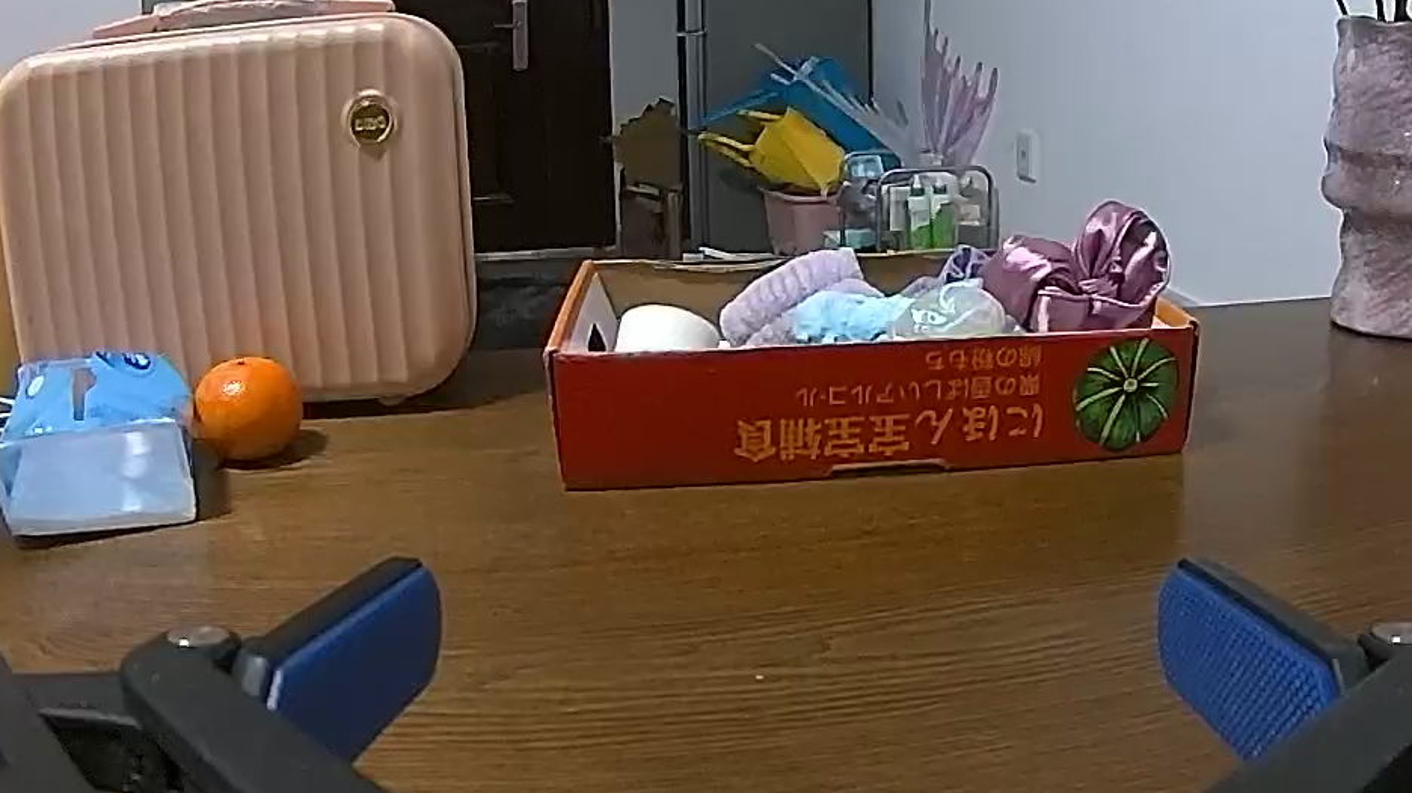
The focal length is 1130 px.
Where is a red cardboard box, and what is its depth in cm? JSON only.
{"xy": [1038, 397], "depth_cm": 55.0}
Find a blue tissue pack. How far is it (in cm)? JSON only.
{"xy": [92, 451], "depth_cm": 45.5}
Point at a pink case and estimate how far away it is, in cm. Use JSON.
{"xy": [217, 178], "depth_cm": 59.3}
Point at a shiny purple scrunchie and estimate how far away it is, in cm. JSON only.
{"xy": [1097, 287], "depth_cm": 60.9}
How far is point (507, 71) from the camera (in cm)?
474.4
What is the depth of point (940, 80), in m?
2.66
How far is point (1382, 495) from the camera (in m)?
0.50
